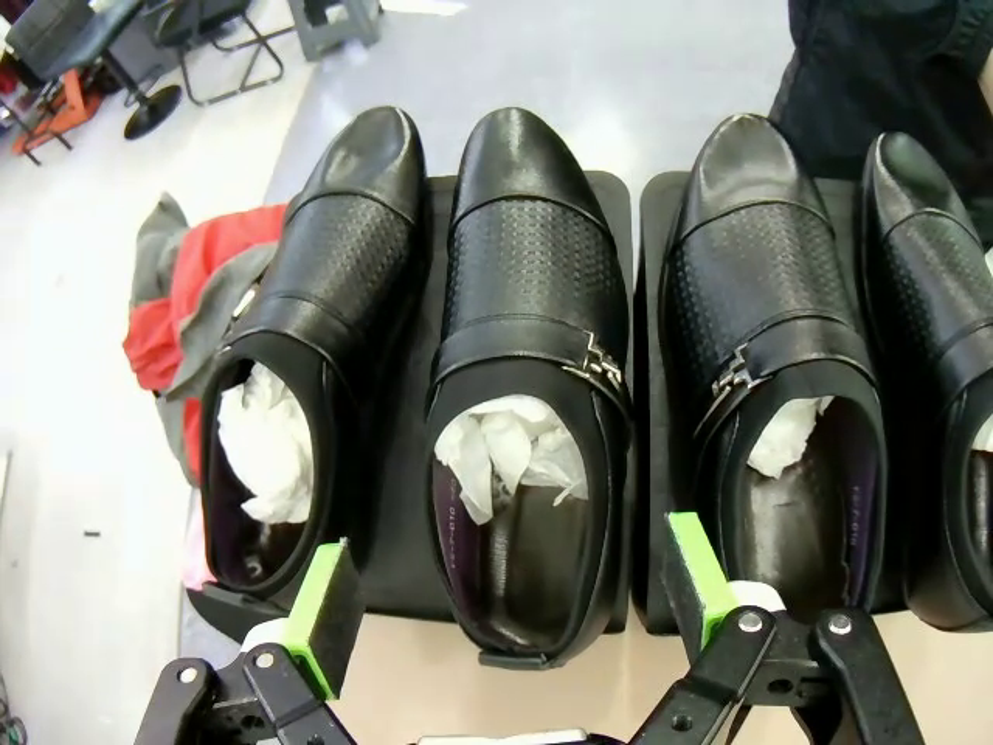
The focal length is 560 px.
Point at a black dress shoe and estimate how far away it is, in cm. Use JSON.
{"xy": [536, 301], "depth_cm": 22.5}
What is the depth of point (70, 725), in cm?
121.6
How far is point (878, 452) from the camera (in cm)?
18.1
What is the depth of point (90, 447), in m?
1.567
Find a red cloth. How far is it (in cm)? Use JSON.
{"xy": [152, 349], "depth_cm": 70.5}
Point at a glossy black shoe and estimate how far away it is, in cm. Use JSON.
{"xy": [925, 283], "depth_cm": 21.8}
